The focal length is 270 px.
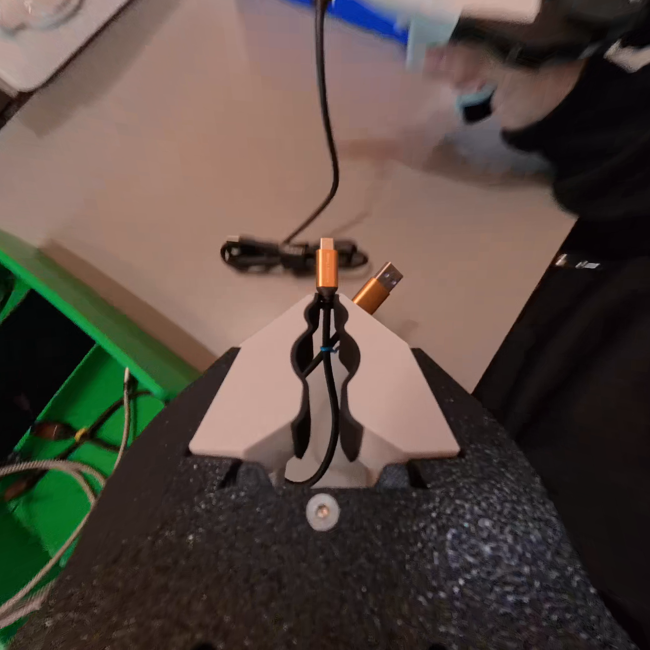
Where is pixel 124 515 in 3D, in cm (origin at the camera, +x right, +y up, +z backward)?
(-3.9, -3.7, -5.3)

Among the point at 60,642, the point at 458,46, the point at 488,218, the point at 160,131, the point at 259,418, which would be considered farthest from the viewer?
the point at 160,131

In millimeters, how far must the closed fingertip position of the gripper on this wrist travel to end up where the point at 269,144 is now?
226

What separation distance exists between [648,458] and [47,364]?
443 millimetres

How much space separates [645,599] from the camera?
0.500 ft

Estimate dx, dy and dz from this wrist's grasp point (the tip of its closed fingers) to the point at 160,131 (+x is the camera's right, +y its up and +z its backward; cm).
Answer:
(-18.0, 19.8, -14.6)

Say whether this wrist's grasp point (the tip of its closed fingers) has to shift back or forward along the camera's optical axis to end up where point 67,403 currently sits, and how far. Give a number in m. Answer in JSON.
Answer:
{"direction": "forward", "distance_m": 0.095}

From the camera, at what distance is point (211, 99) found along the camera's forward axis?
0.301 metres

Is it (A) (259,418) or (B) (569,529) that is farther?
(B) (569,529)

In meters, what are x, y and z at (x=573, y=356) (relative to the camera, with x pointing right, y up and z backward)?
(0.217, -0.028, -0.237)

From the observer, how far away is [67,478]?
0.236m

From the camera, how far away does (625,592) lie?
0.521 feet

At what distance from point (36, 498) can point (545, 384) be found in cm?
45.6

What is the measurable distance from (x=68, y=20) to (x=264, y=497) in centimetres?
57.9

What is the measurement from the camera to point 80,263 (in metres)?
0.278

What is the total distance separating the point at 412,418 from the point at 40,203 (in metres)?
0.428

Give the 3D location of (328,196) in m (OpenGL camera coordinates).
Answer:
(0.003, 0.125, -0.265)

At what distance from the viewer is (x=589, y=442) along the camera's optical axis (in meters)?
0.196

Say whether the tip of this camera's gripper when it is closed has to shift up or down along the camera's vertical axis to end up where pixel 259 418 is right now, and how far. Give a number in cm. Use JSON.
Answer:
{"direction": "down", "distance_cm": 3.9}

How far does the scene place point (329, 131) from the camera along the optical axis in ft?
0.788

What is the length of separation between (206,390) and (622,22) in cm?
26.8

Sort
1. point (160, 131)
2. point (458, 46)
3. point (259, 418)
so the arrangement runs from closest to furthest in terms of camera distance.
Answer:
point (259, 418) → point (458, 46) → point (160, 131)

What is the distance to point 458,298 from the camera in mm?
241

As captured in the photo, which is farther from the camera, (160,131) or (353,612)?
(160,131)

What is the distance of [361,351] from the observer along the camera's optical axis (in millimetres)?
95

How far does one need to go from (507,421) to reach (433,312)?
0.414 feet

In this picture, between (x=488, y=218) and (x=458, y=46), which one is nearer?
(x=458, y=46)
